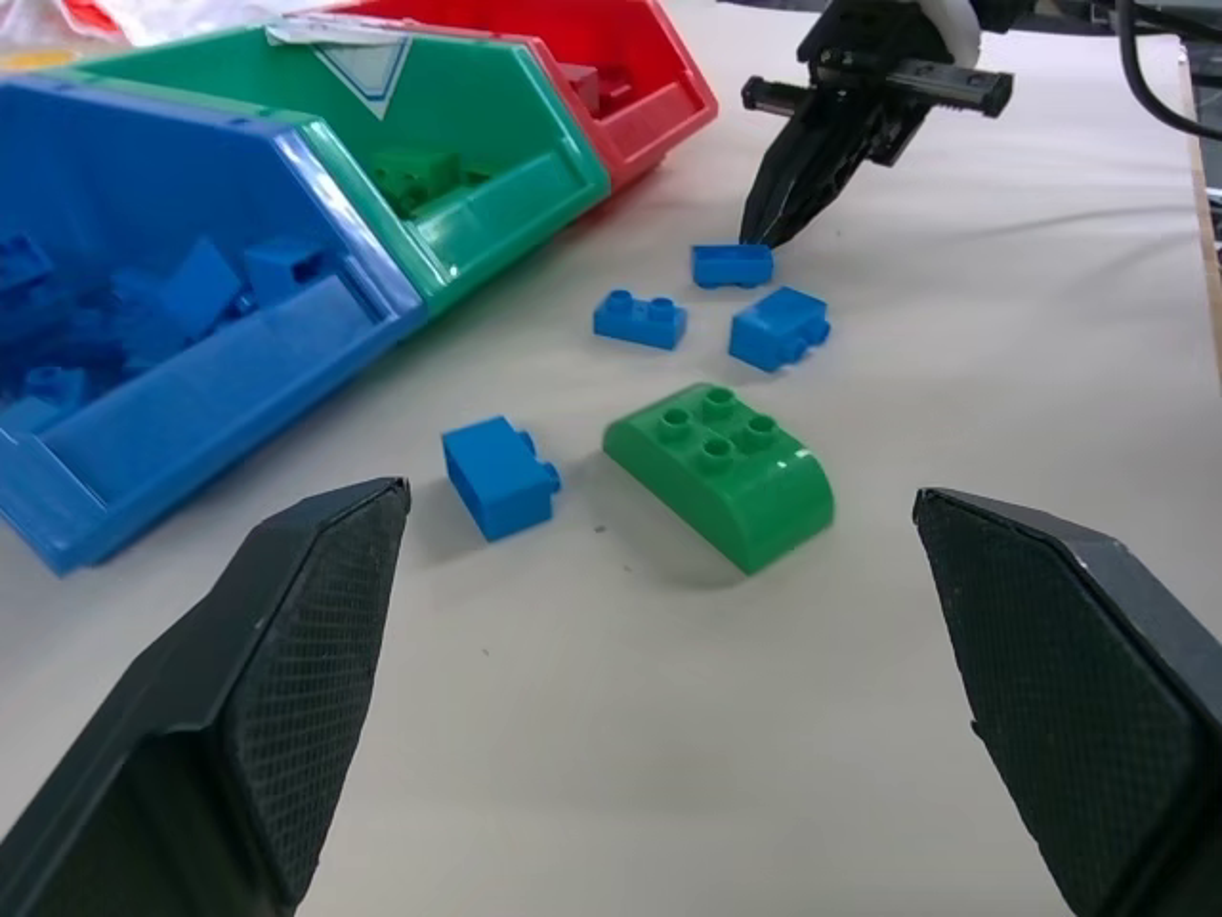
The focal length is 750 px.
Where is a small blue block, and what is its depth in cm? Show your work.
Position in the image: (506, 488)
Opposite edges: (460, 497), (534, 454)
Apparent size = sqrt((534 - 460)^2 + (497 - 454)^2) = 86 px
Actual size: about 2.2 cm
Depth = focal length * actual size / apparent size = 750 * 2.2 / 86 = 19.2 cm
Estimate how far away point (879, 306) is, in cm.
27.8
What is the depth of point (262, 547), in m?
0.07
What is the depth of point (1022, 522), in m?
0.08
